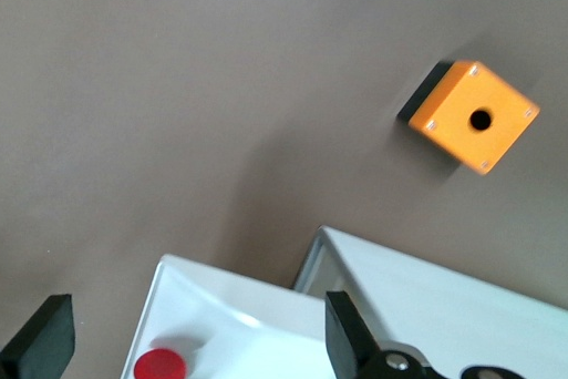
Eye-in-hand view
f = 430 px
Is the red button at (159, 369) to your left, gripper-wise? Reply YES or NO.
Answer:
YES.
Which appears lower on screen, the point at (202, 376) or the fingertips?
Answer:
The point at (202, 376).
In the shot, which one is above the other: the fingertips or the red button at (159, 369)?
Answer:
The fingertips.
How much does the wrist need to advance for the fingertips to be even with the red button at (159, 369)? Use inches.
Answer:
5.2 inches.
